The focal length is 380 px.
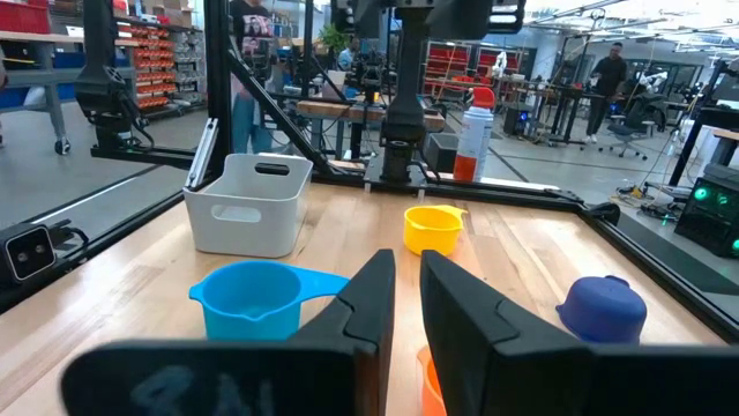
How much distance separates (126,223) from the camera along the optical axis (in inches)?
19.54

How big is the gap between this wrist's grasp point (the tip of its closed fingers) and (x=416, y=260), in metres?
0.38

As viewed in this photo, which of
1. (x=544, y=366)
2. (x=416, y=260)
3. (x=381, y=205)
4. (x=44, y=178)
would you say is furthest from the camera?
(x=44, y=178)

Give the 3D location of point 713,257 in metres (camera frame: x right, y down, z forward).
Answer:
(2.433, 0.372, 2.581)

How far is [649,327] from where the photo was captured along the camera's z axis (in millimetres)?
390

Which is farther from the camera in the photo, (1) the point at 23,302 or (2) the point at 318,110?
(2) the point at 318,110

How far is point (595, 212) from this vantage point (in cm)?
66.6

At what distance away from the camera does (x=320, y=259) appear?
463 mm

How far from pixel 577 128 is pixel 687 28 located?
1.48 m

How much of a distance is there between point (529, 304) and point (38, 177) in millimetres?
3253

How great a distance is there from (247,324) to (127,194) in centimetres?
271.8

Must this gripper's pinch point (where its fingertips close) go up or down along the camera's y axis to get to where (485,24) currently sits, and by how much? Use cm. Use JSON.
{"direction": "up", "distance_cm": 18.5}

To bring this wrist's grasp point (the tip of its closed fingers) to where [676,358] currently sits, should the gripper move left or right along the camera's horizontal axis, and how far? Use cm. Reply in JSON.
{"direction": "right", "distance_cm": 1.8}

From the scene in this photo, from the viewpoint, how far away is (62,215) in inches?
83.09

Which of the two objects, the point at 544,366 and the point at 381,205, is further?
the point at 381,205

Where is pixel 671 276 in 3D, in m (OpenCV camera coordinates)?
(0.395, 0.094, 0.476)

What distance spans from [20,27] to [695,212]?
5.09 metres

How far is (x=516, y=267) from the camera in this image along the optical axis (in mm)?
491

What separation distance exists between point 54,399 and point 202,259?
0.44 meters

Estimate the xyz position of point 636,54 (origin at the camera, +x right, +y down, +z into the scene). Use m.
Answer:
(3.256, -1.811, 4.435)

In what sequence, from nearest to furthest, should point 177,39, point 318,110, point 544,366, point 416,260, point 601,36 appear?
point 544,366 → point 416,260 → point 318,110 → point 177,39 → point 601,36

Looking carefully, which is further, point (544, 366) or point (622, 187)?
point (622, 187)

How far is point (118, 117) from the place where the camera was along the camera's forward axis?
2.362 feet

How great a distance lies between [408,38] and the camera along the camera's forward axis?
64.1 centimetres

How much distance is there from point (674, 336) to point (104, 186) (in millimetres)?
3023

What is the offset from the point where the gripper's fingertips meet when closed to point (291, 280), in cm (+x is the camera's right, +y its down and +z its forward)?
(-7.8, 4.8, 21.7)

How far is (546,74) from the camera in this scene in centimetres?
463.2
